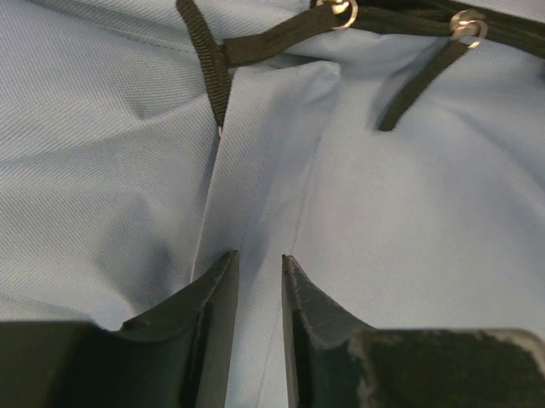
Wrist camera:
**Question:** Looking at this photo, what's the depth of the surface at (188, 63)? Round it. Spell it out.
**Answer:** Thirteen centimetres

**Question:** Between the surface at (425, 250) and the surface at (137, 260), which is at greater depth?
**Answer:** The surface at (425, 250)

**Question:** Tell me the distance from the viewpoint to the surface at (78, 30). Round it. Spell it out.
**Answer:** Twelve centimetres

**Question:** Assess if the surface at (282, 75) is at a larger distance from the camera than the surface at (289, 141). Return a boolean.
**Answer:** False

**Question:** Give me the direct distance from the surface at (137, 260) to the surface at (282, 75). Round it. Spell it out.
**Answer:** Ten centimetres

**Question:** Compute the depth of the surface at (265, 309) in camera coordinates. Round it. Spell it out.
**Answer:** Nineteen centimetres

